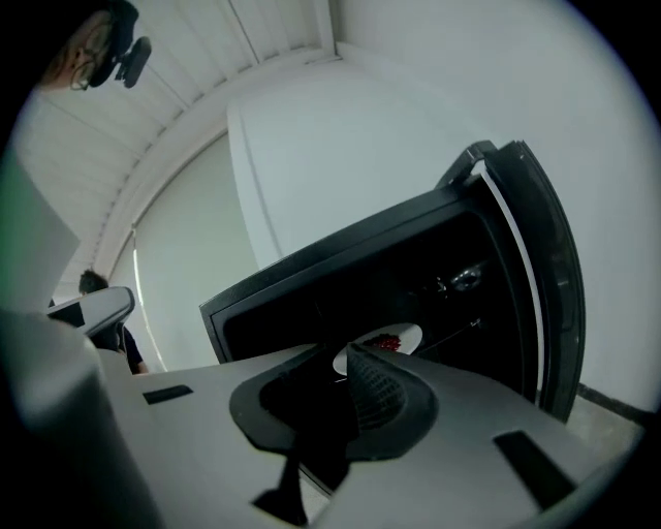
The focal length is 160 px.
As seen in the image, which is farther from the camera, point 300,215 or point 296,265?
point 300,215

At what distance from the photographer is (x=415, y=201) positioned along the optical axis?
0.424 feet

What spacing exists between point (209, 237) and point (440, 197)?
1.259m

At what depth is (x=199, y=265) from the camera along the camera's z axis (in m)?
0.920

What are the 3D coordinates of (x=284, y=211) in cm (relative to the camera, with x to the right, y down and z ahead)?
(-21.5, -23.5, 66.8)

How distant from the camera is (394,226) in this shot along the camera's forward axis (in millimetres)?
132

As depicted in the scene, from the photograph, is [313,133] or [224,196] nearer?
[313,133]

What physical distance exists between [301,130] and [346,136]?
26.9 centimetres

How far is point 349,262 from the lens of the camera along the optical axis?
0.449 feet

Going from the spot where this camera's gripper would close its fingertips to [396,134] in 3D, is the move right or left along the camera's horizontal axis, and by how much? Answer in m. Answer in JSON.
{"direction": "right", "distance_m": 0.345}

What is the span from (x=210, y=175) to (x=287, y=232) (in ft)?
3.446

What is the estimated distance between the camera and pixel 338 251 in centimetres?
13.8

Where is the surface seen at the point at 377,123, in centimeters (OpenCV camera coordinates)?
(25.0, -77.2, 67.3)

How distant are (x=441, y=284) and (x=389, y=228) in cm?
10.6

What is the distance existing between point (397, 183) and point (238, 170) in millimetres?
843

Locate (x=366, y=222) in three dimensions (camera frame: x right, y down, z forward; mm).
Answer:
(31, -37, 136)

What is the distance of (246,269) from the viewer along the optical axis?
85.6 centimetres

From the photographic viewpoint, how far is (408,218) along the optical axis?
130 mm

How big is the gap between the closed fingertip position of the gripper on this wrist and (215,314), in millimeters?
147

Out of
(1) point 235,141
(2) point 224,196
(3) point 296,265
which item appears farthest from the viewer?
(2) point 224,196

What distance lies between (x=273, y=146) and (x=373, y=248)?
948 millimetres

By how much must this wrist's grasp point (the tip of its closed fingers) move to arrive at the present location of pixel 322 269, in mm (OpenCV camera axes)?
(-2, -48, 33)

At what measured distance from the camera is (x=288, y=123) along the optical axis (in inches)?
28.96

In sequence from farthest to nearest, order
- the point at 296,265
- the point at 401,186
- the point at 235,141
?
the point at 235,141 → the point at 401,186 → the point at 296,265

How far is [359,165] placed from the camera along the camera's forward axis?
65.4 cm

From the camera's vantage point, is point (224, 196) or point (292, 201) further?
point (224, 196)
